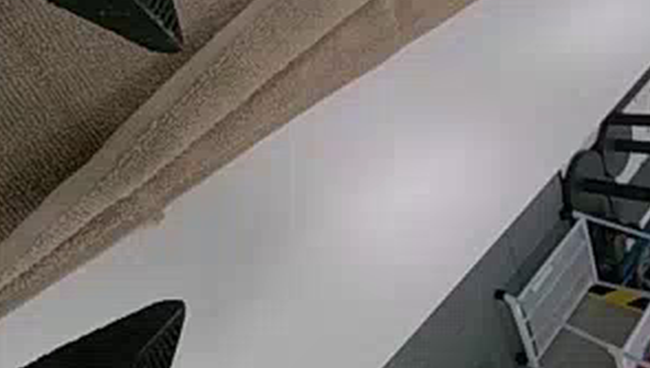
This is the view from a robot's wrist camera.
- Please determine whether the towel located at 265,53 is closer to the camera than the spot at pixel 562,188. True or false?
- true
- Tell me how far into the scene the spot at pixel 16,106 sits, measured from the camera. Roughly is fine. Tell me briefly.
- The depth is 21 cm.
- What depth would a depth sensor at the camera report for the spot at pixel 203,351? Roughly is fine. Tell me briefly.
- Roughly 28 cm from the viewpoint.
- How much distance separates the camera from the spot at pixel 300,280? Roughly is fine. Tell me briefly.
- 30 cm, roughly.
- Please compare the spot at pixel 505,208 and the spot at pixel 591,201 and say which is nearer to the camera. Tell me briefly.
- Looks like the spot at pixel 505,208.
